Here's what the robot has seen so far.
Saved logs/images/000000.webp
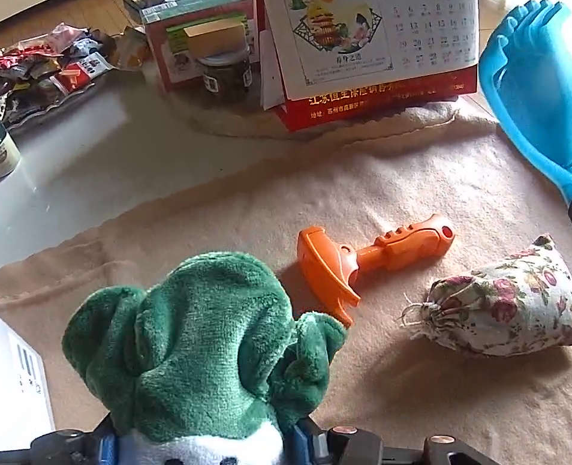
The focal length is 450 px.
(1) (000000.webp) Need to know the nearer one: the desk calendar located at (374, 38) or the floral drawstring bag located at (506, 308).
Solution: the floral drawstring bag
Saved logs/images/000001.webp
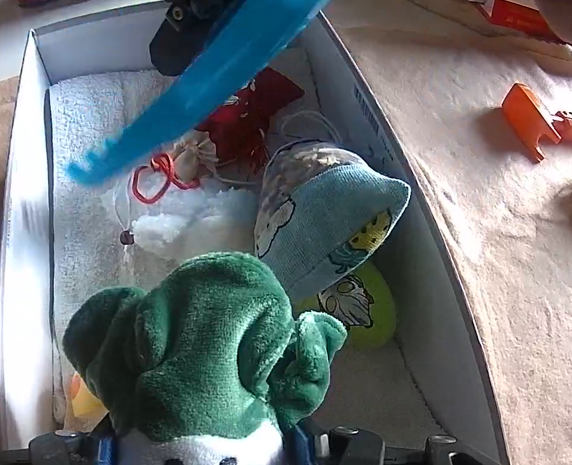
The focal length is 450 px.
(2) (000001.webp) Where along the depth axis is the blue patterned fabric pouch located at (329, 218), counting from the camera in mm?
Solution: ~196 millimeters
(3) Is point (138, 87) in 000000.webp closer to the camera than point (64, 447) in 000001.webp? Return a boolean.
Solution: false
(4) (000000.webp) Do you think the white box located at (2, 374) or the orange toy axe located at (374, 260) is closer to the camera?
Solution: the white box
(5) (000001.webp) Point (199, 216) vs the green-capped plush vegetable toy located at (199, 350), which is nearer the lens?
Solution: the green-capped plush vegetable toy located at (199, 350)
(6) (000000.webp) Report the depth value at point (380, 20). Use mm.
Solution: ~387 millimeters
